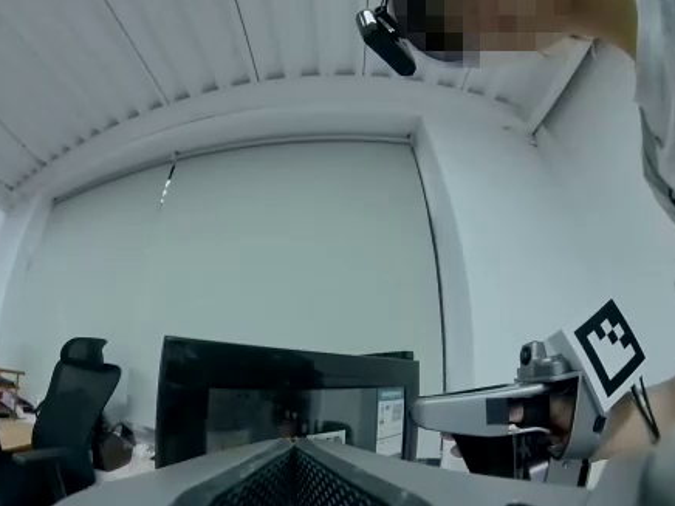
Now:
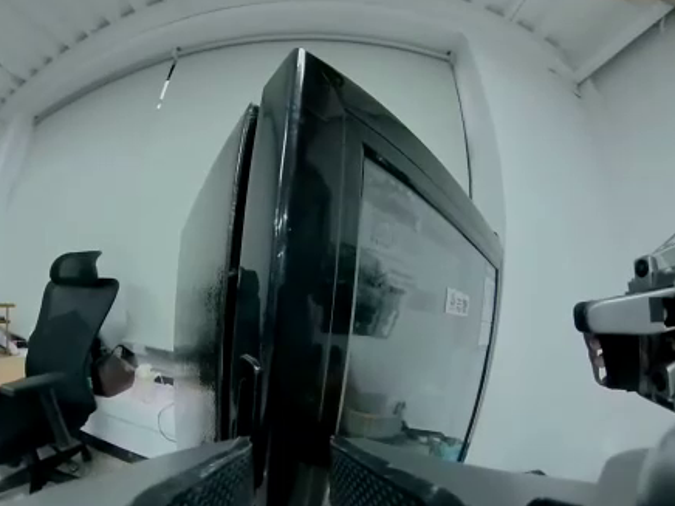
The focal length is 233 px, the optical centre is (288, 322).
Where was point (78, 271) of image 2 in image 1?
[85, 355]
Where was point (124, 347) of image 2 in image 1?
[124, 425]
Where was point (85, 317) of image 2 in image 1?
[90, 397]
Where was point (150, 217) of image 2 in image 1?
[151, 308]
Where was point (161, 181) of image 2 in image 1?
[160, 276]
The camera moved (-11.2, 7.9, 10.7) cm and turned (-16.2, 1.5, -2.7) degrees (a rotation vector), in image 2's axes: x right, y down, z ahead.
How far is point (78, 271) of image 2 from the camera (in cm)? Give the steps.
In image 1: (85, 355)
Lens distortion: too large to triangulate
Depth by eye ≈ 84.1 cm
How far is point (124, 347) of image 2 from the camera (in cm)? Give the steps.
In image 1: (124, 425)
Lens distortion: too large to triangulate
Depth by eye ≈ 107.3 cm
